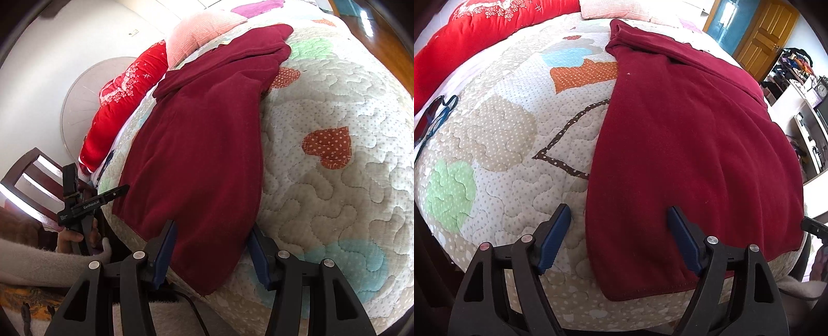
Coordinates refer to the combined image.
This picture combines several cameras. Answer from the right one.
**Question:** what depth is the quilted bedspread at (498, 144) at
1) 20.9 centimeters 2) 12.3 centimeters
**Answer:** 2)

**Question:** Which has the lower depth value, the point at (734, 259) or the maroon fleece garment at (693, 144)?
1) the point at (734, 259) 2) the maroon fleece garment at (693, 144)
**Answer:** 1)

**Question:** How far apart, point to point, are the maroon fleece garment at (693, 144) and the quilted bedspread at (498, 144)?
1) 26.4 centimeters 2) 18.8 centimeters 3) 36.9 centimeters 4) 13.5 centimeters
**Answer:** 2)

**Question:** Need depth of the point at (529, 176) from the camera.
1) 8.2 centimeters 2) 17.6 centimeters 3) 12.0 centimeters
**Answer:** 3)

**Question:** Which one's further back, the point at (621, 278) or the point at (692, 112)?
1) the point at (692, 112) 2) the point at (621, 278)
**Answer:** 1)

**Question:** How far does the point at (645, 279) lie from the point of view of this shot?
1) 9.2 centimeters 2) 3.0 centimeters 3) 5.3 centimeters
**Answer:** 1)

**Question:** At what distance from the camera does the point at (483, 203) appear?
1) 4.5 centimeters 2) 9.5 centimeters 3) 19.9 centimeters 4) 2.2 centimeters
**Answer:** 2)

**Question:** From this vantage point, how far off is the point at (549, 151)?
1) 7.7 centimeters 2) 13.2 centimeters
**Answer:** 2)

